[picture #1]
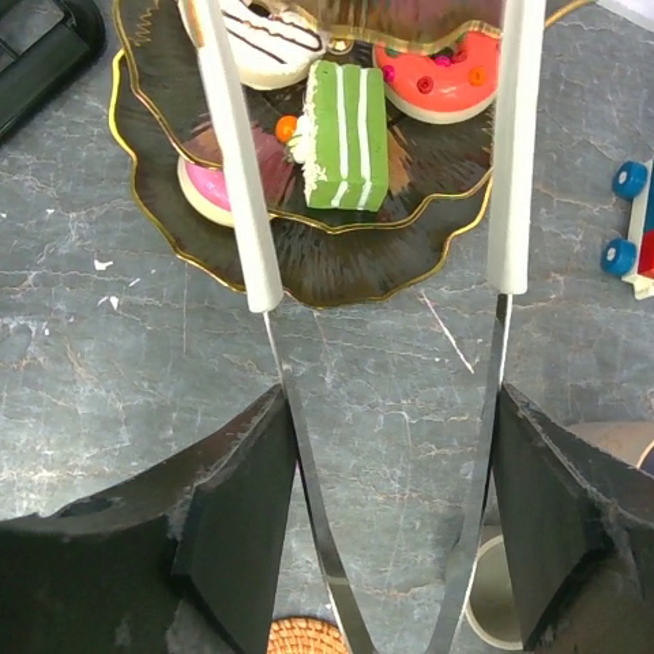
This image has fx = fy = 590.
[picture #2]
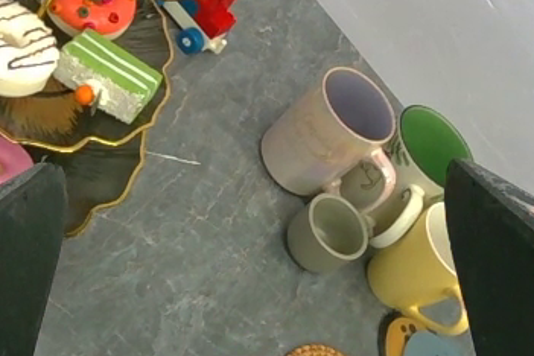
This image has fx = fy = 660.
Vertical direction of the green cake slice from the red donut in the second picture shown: down
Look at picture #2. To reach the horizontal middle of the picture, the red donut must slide right.
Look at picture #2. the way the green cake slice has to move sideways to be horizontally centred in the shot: right.
